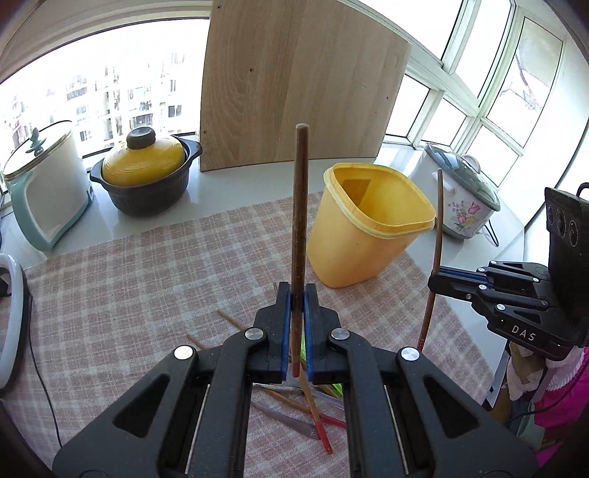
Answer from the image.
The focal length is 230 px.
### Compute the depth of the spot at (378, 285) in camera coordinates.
33.8 cm.

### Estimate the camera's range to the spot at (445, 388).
4.8 cm.

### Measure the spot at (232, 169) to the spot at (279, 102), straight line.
17.1 cm.

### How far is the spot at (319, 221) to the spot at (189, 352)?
23.4 cm.

